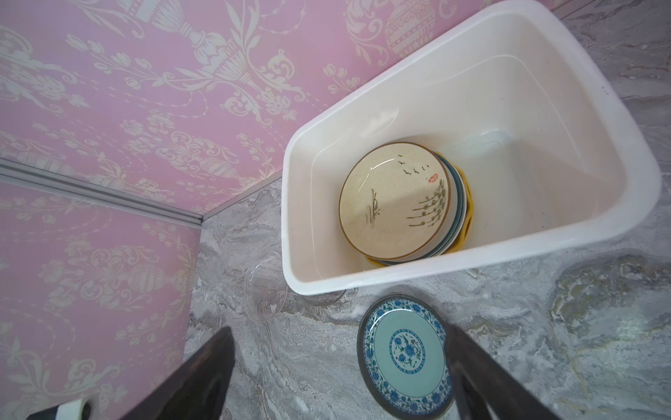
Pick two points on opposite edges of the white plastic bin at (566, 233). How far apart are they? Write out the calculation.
Physical size ≈ 23.2 cm
Edge pixels: (432, 41), (481, 266)
Size in pixels = sqrt((481 - 432)^2 + (266 - 41)^2) = 230 px
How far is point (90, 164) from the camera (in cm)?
59.9
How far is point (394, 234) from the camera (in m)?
0.361
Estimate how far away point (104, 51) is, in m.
0.375
